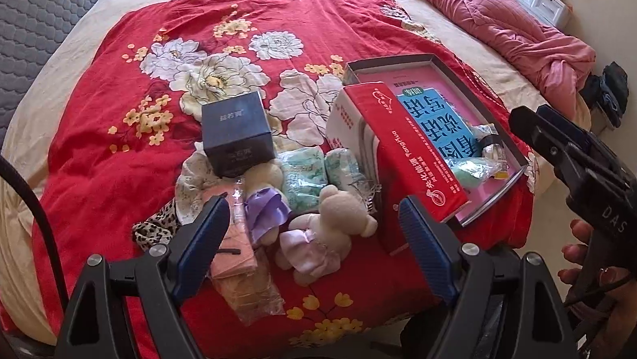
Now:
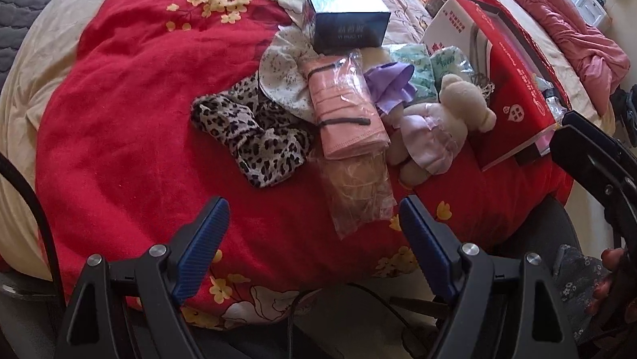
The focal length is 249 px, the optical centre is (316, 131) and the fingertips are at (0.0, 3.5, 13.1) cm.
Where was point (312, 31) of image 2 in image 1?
[209, 160]
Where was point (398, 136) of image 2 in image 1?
[281, 249]
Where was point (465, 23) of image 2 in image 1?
[353, 119]
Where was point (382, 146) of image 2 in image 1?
[252, 269]
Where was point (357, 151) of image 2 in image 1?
[234, 273]
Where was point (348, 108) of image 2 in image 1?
[225, 240]
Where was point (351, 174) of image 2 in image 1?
[233, 288]
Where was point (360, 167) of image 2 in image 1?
[240, 283]
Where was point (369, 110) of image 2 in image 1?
[240, 241]
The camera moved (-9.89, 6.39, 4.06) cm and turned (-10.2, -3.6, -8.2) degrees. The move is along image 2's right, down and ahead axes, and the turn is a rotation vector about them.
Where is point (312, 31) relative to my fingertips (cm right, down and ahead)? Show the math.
Match in image 1: (209, 160)
Lens distortion: too large to triangulate
Estimated depth ≈ 22.3 cm
Right of the camera ≈ -0.3 cm
Down from the camera ≈ -9.5 cm
From the fingertips = (right, down, depth) − fingertips = (-0.3, -9.5, 22.3) − (0.0, 3.5, 13.1) = (-0.3, -13.0, 9.2) cm
Would the fingertips close on that exact spot? no
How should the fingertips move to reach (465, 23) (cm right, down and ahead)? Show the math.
Match in image 1: (353, 119)
Lens distortion: too large to triangulate
Estimated depth ≈ 21.3 cm
Right of the camera ≈ 16.0 cm
Down from the camera ≈ -11.6 cm
From the fingertips = (right, down, depth) − fingertips = (16.0, -11.6, 21.3) − (0.0, 3.5, 13.1) = (16.0, -15.1, 8.2) cm
Would the fingertips close on that exact spot? no
